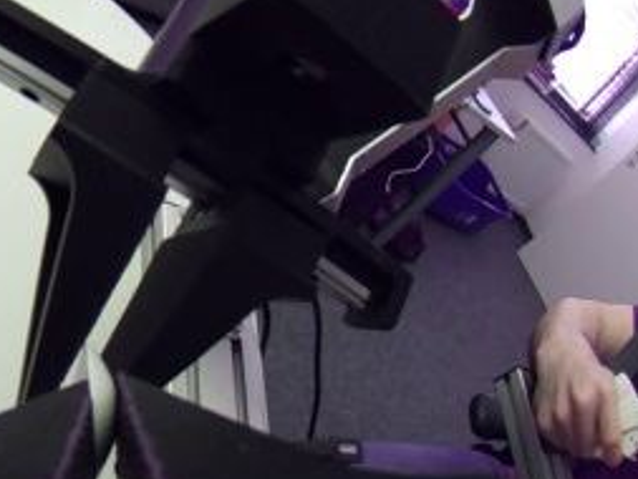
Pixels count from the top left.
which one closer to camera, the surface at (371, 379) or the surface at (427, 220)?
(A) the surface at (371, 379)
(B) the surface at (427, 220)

A

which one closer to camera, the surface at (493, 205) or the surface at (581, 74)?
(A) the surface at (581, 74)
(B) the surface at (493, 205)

B

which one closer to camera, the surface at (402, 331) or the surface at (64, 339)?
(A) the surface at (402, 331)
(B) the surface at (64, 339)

B

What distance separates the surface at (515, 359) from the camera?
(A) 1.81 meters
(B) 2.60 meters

B

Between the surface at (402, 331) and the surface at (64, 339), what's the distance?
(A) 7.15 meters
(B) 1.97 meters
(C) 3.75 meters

B

